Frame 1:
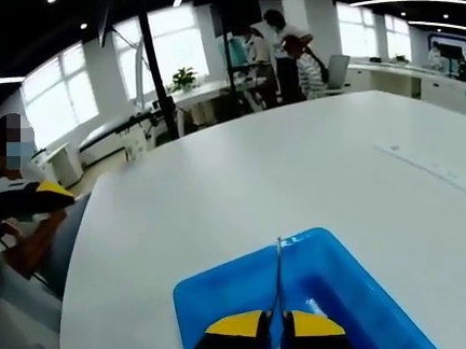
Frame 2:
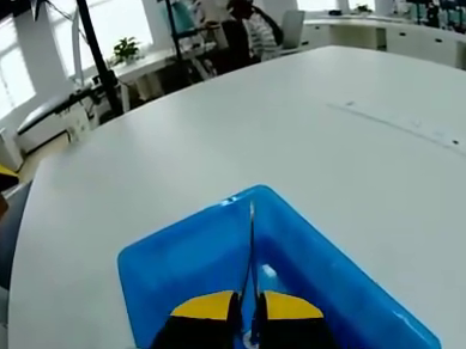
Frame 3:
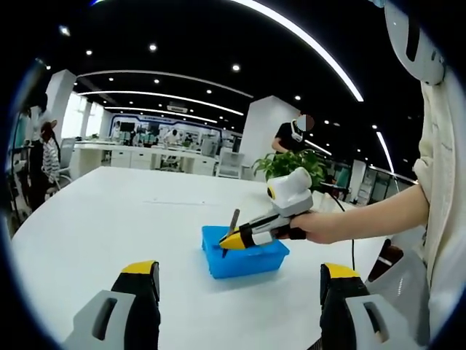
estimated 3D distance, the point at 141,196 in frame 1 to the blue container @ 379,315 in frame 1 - 40.6 centimetres
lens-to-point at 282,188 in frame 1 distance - 31.8 centimetres
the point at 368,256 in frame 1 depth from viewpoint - 17.8 centimetres
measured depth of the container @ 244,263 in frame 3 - 25.9 centimetres
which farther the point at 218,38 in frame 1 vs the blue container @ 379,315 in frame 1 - The point at 218,38 in frame 1
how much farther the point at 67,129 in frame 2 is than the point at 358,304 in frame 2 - 40.2 centimetres
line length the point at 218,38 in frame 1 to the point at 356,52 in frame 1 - 405.2 centimetres
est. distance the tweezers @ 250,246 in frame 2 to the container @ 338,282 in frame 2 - 8.5 centimetres
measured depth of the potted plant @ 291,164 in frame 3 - 72.2 centimetres
